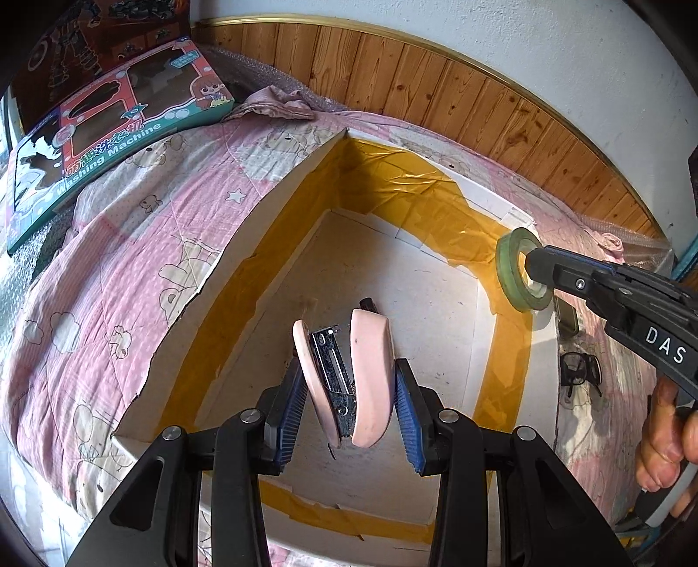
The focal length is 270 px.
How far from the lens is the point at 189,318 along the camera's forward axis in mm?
123

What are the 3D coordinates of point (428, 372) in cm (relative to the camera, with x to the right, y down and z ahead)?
(7.9, 7.7, 25.2)

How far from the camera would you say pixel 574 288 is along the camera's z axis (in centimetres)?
10.0

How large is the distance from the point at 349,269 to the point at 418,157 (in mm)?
141

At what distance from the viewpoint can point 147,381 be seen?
94mm

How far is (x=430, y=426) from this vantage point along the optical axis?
7.5 cm

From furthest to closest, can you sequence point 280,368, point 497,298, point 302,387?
point 497,298 > point 280,368 > point 302,387

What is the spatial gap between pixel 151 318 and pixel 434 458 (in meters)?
0.272

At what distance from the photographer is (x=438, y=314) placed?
0.949 ft

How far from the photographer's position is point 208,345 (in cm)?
16.0

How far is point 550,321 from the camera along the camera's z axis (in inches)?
6.33

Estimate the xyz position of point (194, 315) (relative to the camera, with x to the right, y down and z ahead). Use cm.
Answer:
(-8.4, 1.1, 12.9)

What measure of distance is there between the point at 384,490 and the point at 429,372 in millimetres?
124

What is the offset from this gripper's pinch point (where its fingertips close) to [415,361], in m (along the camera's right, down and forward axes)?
(0.066, 0.031, 0.124)

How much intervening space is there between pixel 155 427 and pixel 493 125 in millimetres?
733

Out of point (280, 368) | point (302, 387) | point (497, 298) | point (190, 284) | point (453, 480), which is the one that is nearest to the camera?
point (453, 480)

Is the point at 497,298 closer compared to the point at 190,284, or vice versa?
the point at 190,284

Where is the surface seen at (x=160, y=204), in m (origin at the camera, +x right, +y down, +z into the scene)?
(-0.259, -0.126, 0.288)

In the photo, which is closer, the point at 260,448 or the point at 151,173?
the point at 260,448

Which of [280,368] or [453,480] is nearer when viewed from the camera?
[453,480]

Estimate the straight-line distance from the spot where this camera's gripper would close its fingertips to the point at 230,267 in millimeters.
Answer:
92

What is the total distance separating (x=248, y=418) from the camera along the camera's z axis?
7.7 centimetres

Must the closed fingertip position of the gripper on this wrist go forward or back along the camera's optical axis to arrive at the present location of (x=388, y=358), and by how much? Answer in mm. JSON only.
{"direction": "back", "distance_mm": 24}

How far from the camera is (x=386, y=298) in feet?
0.935

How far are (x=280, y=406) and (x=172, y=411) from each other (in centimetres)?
10.0

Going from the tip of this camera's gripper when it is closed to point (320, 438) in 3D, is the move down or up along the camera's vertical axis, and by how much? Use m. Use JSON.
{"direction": "down", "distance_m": 0.085}

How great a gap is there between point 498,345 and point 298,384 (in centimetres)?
21.0
